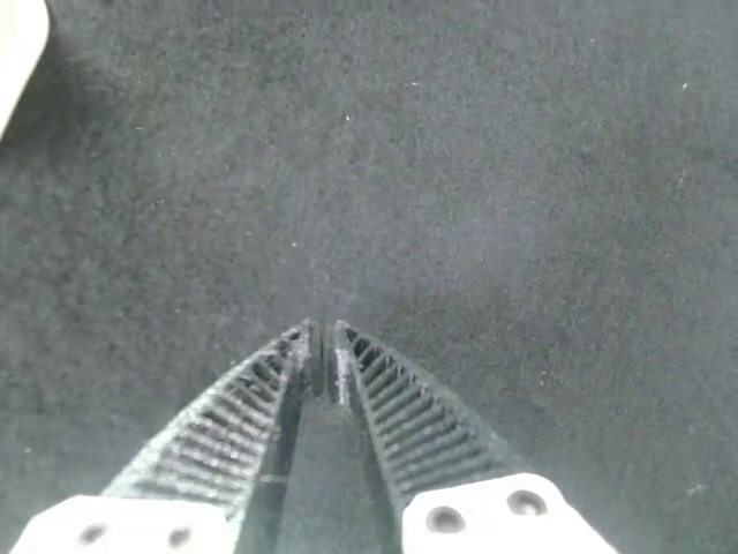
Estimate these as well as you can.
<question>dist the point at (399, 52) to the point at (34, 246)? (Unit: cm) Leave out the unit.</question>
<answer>12.1</answer>
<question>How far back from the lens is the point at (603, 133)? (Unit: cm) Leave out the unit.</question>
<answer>17.9</answer>
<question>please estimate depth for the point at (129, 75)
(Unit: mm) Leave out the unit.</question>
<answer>151</answer>
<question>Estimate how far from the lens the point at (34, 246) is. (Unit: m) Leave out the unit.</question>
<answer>0.145</answer>
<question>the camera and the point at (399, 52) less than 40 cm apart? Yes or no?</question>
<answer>Yes.</answer>
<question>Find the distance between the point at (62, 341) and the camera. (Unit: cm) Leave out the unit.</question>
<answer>14.6</answer>
